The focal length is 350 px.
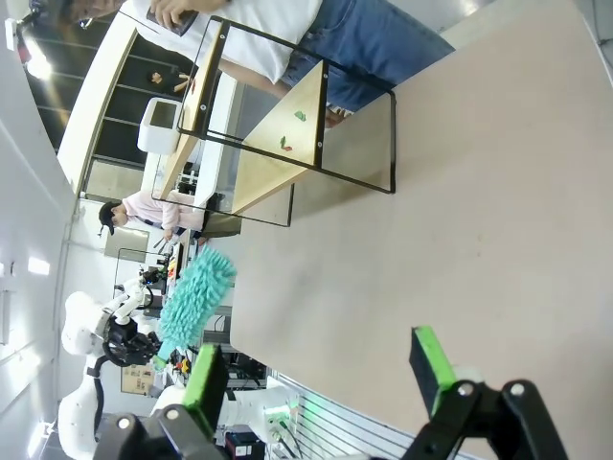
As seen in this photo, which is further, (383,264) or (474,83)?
(383,264)

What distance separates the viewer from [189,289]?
641 mm

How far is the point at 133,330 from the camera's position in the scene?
0.771 metres

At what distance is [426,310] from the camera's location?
0.471 meters

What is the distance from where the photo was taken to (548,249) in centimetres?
30.4

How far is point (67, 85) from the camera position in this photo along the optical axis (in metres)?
3.434

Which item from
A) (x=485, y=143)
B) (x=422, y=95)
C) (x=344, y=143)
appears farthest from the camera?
(x=344, y=143)

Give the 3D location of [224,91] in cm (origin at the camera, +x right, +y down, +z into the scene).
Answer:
(-46.4, -90.8, 196.2)

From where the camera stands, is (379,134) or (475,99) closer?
(475,99)

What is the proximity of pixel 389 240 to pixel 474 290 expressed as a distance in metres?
0.188

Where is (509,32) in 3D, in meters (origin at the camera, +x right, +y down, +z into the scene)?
(0.288, -0.289, 0.360)

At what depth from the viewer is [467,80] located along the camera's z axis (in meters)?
0.429

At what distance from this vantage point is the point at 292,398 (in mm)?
976

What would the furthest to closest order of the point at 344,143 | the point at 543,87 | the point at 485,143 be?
the point at 344,143 → the point at 485,143 → the point at 543,87

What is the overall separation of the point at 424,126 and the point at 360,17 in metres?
0.293

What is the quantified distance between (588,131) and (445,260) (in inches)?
10.13

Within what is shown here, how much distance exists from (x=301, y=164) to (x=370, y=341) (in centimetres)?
31.5

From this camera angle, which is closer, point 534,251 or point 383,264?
point 534,251

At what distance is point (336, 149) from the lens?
29.26 inches

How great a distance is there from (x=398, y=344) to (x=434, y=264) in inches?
5.44

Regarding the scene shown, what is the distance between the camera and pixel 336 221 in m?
0.710

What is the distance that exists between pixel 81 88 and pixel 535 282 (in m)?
4.817

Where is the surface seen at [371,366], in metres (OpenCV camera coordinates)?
(0.119, 0.212, 0.559)
